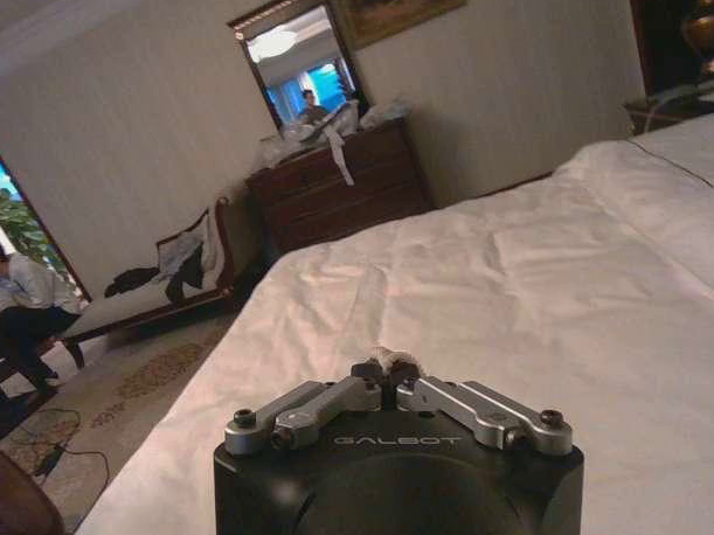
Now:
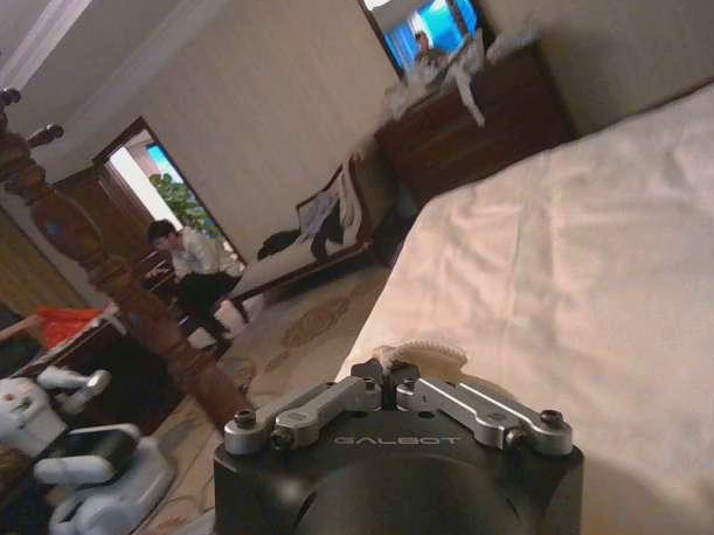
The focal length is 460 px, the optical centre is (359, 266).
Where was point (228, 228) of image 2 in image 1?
[73, 258]
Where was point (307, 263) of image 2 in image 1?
[161, 305]
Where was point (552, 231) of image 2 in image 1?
[385, 298]
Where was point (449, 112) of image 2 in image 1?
[322, 169]
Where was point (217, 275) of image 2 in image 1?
[50, 310]
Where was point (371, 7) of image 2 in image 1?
[257, 58]
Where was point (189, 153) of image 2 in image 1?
[35, 170]
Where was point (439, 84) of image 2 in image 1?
[314, 142]
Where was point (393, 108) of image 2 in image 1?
[267, 157]
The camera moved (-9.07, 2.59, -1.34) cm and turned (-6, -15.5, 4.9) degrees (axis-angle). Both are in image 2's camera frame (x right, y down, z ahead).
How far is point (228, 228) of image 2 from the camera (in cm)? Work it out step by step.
In image 1: (73, 258)
Lens distortion: small
Corrected for the turn = (73, 258) rotated by (6, 15.5, -4.9) degrees = (221, 230)
Shift in x = 221 - 228 = -7 px, too small to triangulate
Estimated depth: about 477.6 cm
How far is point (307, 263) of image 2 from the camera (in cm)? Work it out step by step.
In image 1: (161, 305)
Lens distortion: small
Corrected for the turn = (161, 305) rotated by (6, 15.5, -4.9) degrees = (298, 266)
Shift in x = 298 - 307 = -9 px, too small to triangulate
Estimated depth: about 364.8 cm
